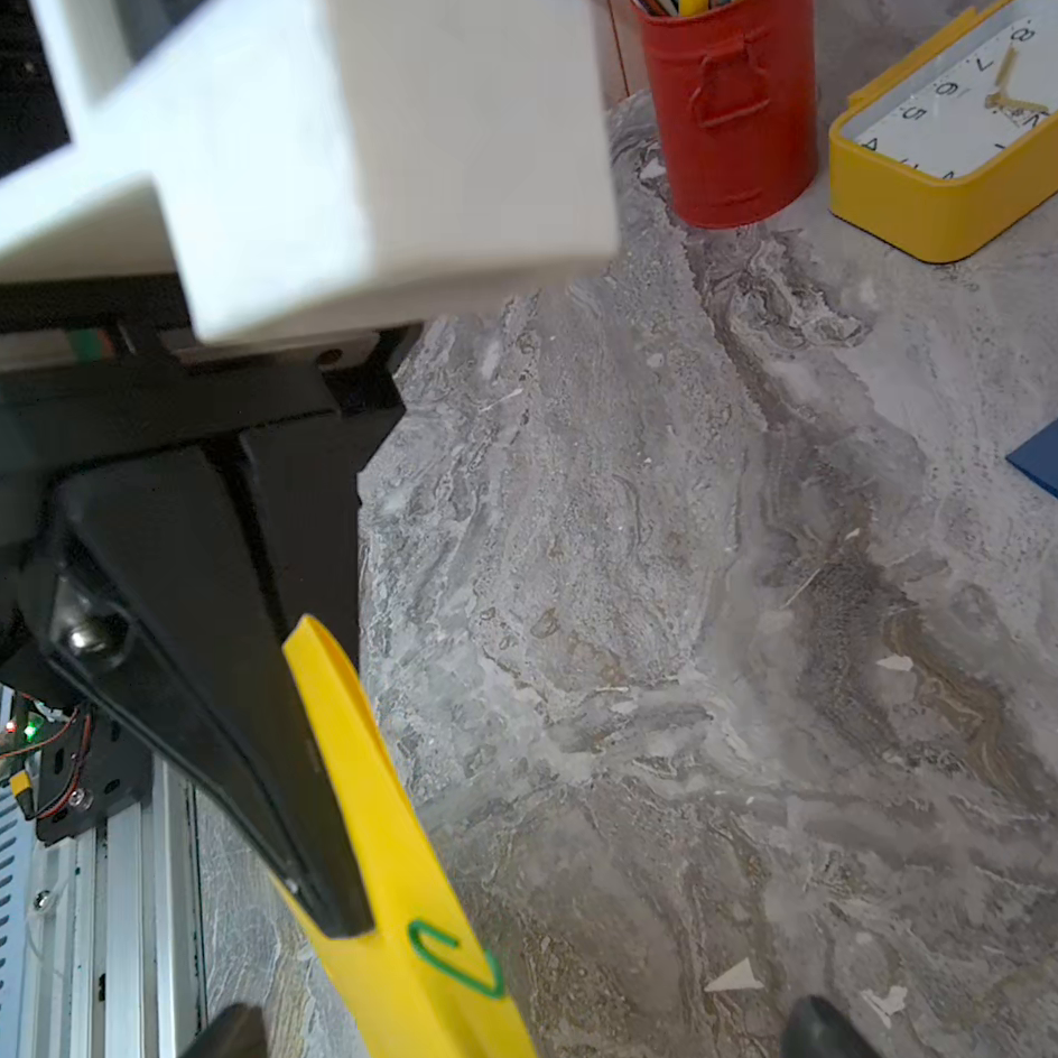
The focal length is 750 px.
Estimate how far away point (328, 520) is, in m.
0.116
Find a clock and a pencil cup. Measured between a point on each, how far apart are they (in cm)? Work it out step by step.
Clock: at (1032, 86), depth ≈ 37.6 cm
Pencil cup: at (725, 58), depth ≈ 39.3 cm
Offset across the image ≈ 15.2 cm
Depth offset = 39.3 − 37.6 = 1.7 cm
Distance = √(offset across the image² + depth offset²) = √(15.2² + 1.7²) = 15.3 cm
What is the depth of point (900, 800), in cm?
28.1
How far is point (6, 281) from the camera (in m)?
0.091
